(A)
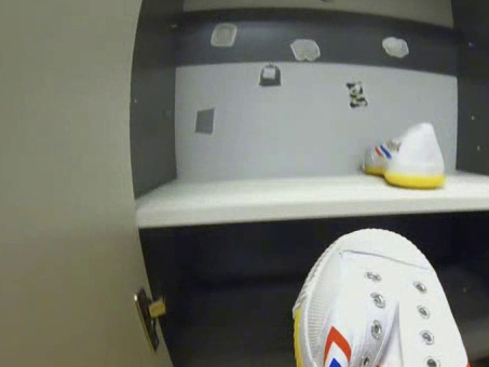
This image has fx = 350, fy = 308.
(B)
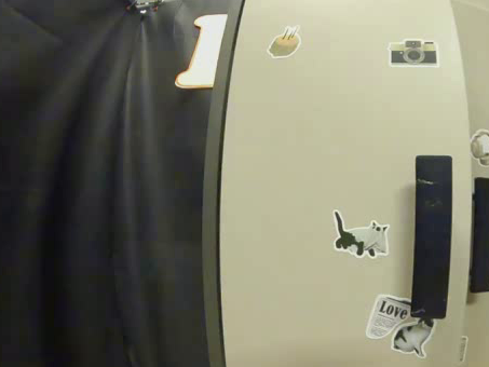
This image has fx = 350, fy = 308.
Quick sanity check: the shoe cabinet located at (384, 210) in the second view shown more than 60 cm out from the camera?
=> No.
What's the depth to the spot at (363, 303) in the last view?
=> Roughly 26.6 cm.
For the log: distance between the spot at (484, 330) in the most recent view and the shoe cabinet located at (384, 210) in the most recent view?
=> Roughly 26.1 cm.
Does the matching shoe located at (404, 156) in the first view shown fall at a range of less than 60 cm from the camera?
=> Yes.
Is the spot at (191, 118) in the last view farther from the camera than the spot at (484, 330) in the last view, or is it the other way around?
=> The spot at (191, 118) in the last view.
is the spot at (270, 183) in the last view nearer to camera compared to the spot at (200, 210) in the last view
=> Yes.
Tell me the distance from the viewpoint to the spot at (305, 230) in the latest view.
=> Roughly 30.2 cm.
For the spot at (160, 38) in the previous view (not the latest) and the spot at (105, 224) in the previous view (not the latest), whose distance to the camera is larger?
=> The spot at (160, 38) in the previous view (not the latest).
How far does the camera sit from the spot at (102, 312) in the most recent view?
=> Roughly 74.5 cm.
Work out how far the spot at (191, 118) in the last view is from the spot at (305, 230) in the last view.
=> Roughly 68.1 cm.
